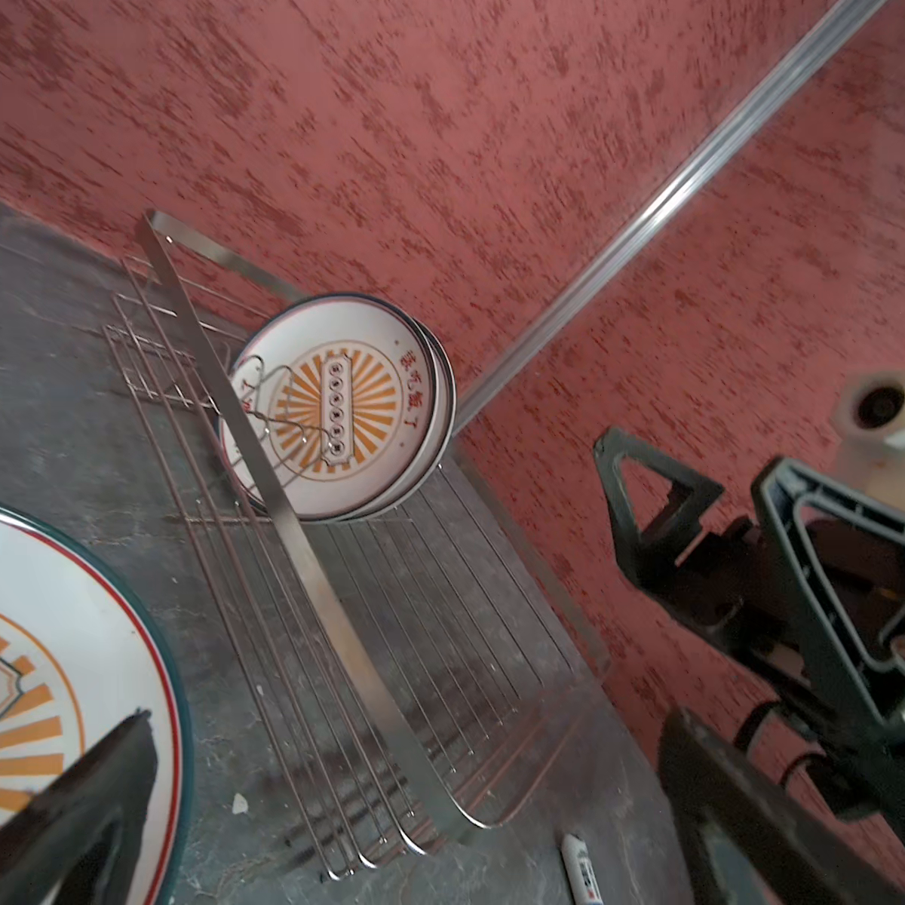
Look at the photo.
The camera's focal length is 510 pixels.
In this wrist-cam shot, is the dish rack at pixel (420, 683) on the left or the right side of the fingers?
right
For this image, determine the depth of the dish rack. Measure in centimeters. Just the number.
42.0
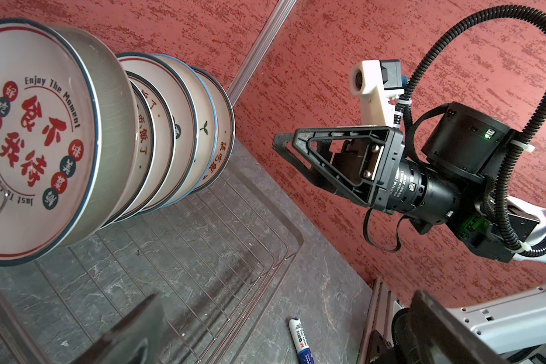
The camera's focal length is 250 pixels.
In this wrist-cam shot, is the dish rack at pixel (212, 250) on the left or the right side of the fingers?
left
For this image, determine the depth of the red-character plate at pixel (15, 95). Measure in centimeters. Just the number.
23.6
